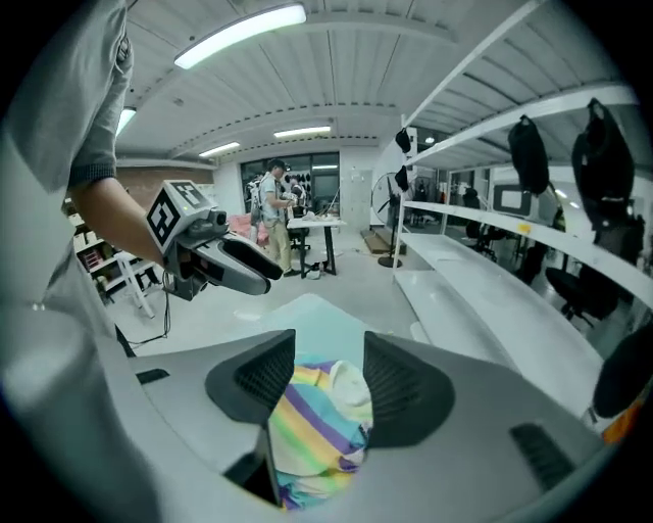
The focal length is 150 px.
(1) Depth estimate for the point at x=266, y=392, please.
Options: 7 centimeters | 16 centimeters
Solution: 7 centimeters
(2) Is it the point at x=287, y=243 or the point at x=350, y=207 that's closer to the camera?
Options: the point at x=350, y=207 | the point at x=287, y=243
Solution: the point at x=287, y=243
(3) Along the viewing direction, how far away is the point at x=400, y=310?
Options: 141 centimeters | 97 centimeters | 67 centimeters
Solution: 141 centimeters
(4) Camera-to-point at x=355, y=154 range?
Options: 50 centimeters | 384 centimeters | 194 centimeters | 98 centimeters
Solution: 384 centimeters
(5) How much further away from here is the point at x=309, y=238 than the point at x=281, y=246?
Options: 189 centimeters | 112 centimeters
Solution: 189 centimeters
